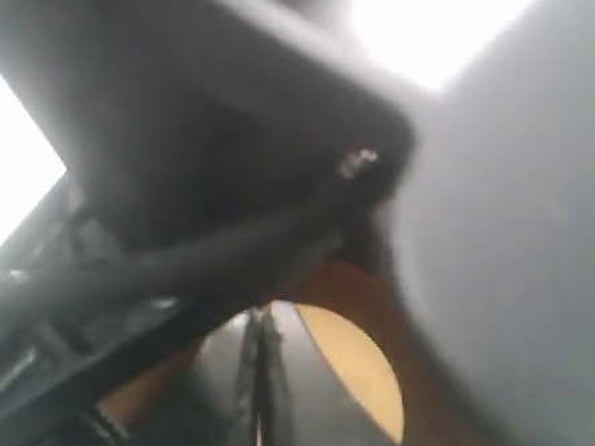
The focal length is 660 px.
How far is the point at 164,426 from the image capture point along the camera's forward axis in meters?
0.078

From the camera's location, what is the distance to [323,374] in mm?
92

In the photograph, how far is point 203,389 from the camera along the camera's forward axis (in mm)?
87

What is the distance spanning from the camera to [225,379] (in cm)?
8.9

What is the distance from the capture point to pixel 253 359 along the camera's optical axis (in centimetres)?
9.6

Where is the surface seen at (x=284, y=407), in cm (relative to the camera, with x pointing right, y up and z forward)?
(-0.2, -2.3, 8.4)

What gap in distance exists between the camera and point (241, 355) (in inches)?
3.79

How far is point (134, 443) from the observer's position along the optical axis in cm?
7.4

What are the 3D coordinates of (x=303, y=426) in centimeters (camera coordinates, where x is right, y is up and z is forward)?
(0.1, -2.4, 8.0)

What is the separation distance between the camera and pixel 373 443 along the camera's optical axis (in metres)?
0.077

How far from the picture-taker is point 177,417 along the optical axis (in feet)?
0.263
